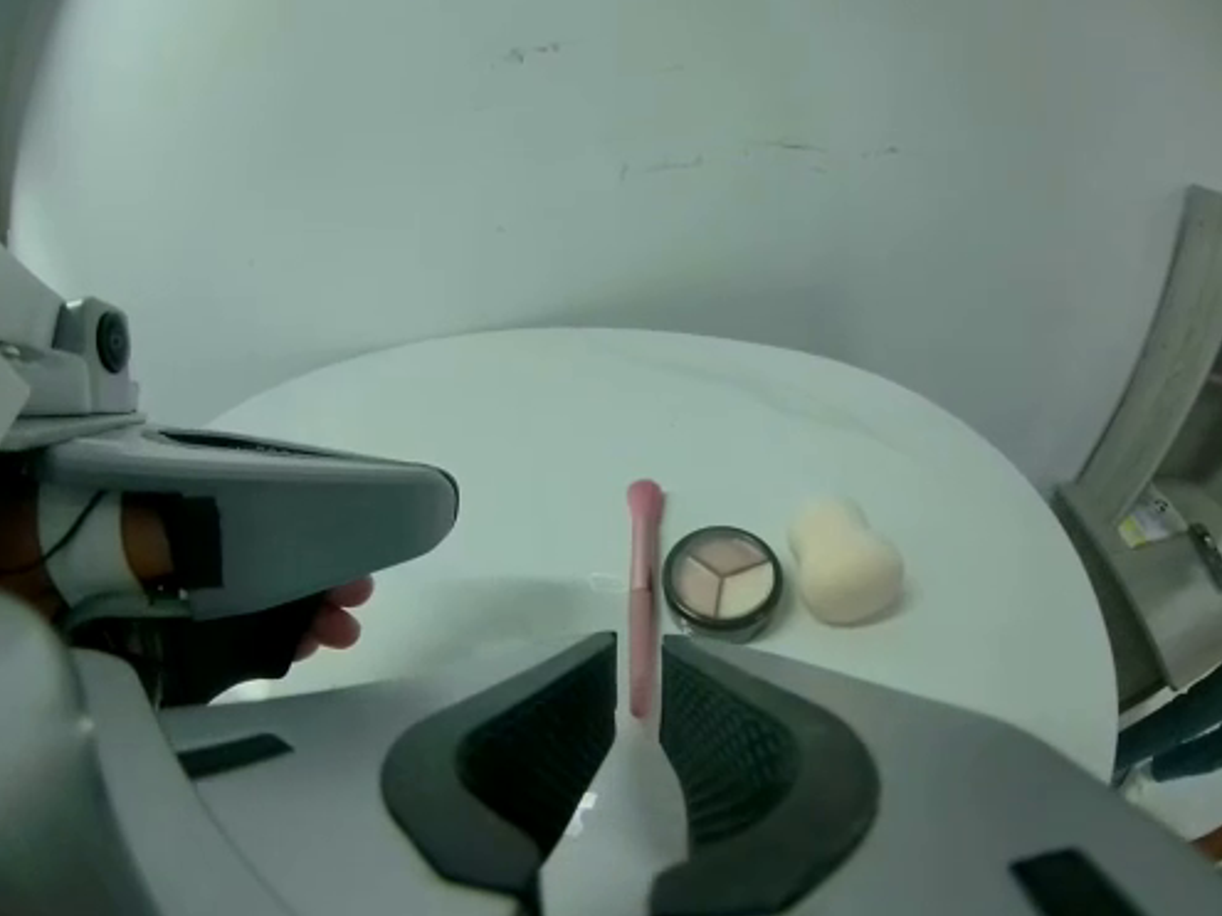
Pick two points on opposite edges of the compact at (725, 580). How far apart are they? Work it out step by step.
True size ≈ 4.8 cm
Opposite edges: (662, 580), (781, 580)
Apparent size = 781 − 662 = 119 px
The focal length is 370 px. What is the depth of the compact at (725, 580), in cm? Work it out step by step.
Distance = focal length × true size / apparent size = 370 × 4.8 / 119 = 14.9 cm
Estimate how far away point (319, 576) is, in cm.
7.2
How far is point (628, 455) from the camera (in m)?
0.24
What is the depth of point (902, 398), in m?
0.26
